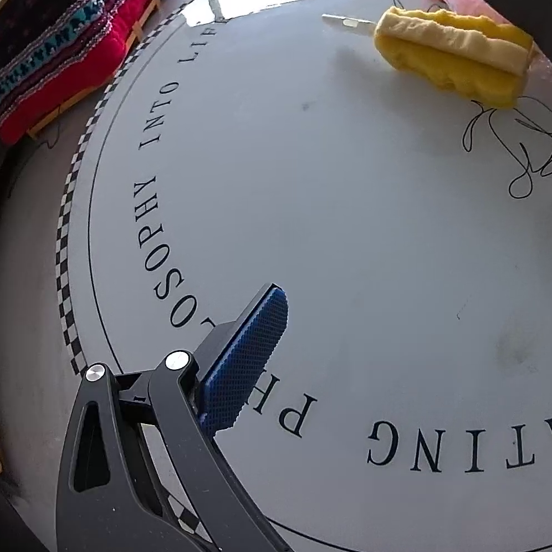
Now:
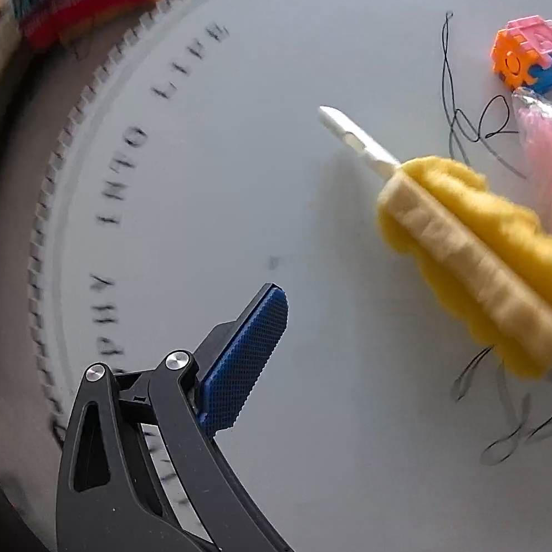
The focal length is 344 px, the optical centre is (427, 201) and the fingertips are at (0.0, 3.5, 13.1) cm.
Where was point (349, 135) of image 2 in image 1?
[339, 19]
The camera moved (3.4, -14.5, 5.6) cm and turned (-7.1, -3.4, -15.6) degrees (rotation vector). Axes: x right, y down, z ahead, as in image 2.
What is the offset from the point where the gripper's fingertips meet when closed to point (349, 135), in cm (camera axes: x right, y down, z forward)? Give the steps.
Same point in image 1: (339, 19)
Lens distortion: too large to triangulate
Estimated depth ≈ 18.3 cm
Right of the camera ≈ -4.3 cm
Down from the camera ≈ -3.6 cm
Offset = (right, down, depth) - fingertips = (-4.3, -3.6, 18.3) - (0.0, 3.5, 13.1) = (-4.3, -7.1, 5.2) cm
Between the fingers? no
